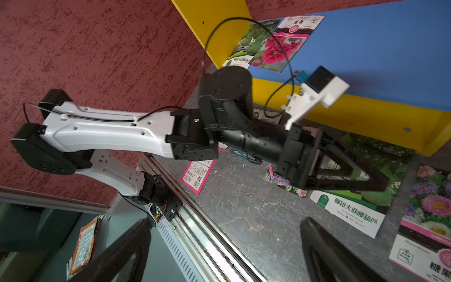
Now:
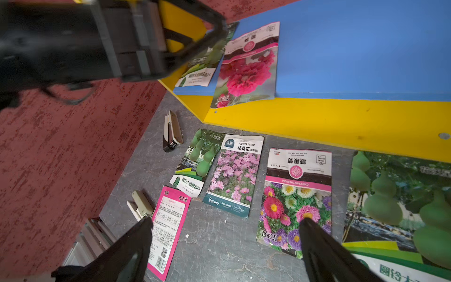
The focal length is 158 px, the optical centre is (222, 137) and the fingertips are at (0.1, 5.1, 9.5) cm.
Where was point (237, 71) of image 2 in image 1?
[275, 45]
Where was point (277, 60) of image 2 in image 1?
[299, 49]
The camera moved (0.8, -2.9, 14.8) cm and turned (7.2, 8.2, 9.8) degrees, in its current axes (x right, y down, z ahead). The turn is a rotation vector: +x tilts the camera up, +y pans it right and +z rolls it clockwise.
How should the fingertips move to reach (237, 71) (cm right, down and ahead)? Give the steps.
Match in image 1: (275, 45)
Lens distortion: small, but non-square pixels can throw off triangulation
Depth by eye: about 29.2 cm
Right of the camera: about 2.8 cm
Down from the camera: about -11.5 cm
From the fingertips = (right, down, depth) - fingertips = (2.8, -11.5, 29.2) - (0.1, 5.1, 9.5) = (2.7, -16.6, 19.7) cm
Between the fingers? no
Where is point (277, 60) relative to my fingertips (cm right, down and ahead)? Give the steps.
Match in image 1: (299, 49)
Lens distortion: small, but non-square pixels can throw off triangulation
Depth by eye: about 25.8 cm
Right of the camera: about 9.0 cm
Down from the camera: about -11.8 cm
From the fingertips = (right, down, depth) - fingertips = (9.0, -11.8, 25.8) - (0.1, 5.1, 9.5) = (8.9, -16.9, 16.3) cm
Between the fingers? no
